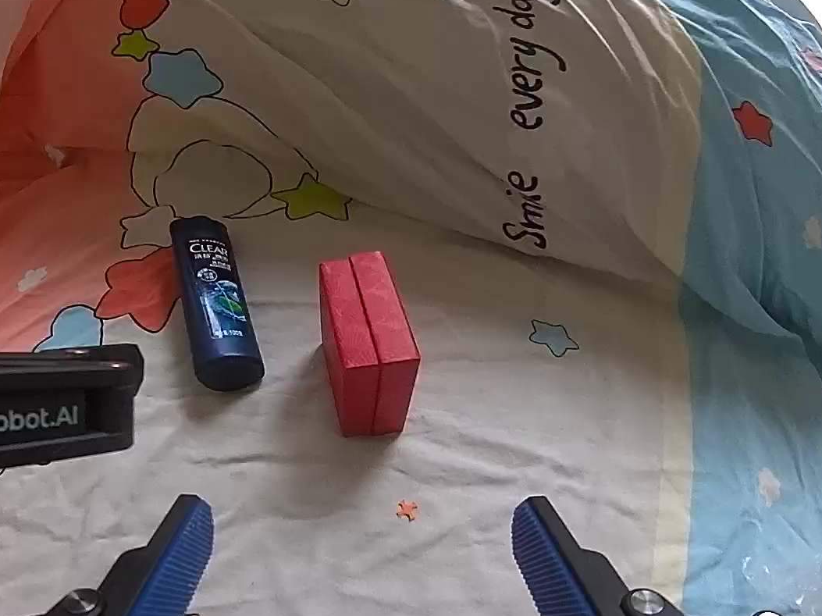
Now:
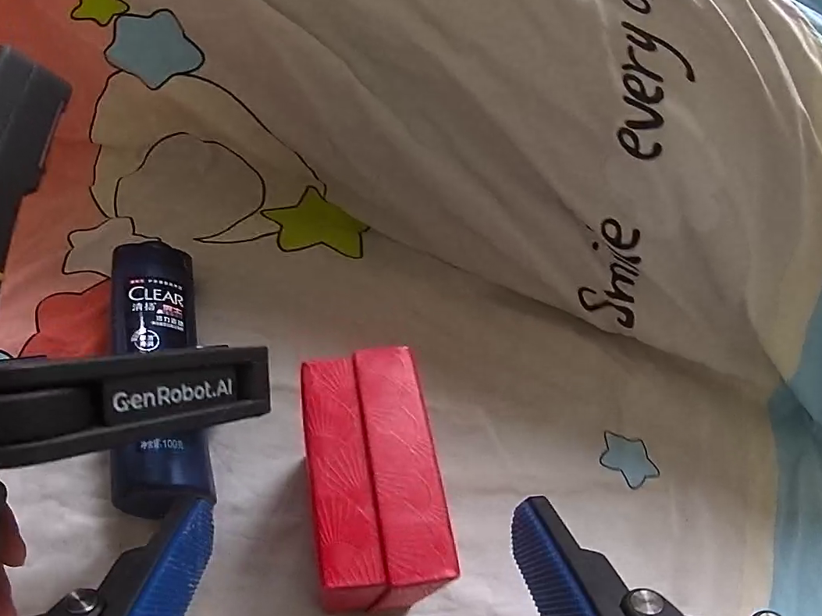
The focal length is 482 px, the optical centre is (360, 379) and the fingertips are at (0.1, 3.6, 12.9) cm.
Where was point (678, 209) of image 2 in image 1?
[561, 159]
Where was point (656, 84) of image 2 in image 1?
[536, 77]
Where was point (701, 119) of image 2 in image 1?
[570, 95]
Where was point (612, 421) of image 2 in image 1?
[538, 313]
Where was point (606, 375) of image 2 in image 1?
[533, 285]
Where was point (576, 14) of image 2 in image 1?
[478, 37]
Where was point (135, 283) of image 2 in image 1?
[193, 241]
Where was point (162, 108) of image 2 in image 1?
[190, 122]
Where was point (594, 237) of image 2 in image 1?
[506, 186]
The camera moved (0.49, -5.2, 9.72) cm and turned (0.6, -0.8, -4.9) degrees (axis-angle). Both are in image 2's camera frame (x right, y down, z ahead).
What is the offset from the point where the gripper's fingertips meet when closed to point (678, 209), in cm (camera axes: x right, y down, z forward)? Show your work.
In image 1: (561, 159)
Lens distortion: too large to triangulate
Depth ≈ 16.6 cm
Right of the camera ≈ 13.8 cm
Down from the camera ≈ -7.4 cm
Offset = (right, down, depth) - fingertips = (13.8, -7.4, 16.6) - (0.1, 3.6, 12.9) = (13.7, -11.0, 3.7) cm
Is that point where the fingertips would close? no
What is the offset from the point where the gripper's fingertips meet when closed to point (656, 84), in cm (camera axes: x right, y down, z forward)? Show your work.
In image 1: (536, 77)
Lens distortion: too large to triangulate
Depth ≈ 14.3 cm
Right of the camera ≈ 12.3 cm
Down from the camera ≈ -12.2 cm
Offset = (right, down, depth) - fingertips = (12.3, -12.2, 14.3) - (0.1, 3.6, 12.9) = (12.2, -15.8, 1.4) cm
Is that point where the fingertips would close? no
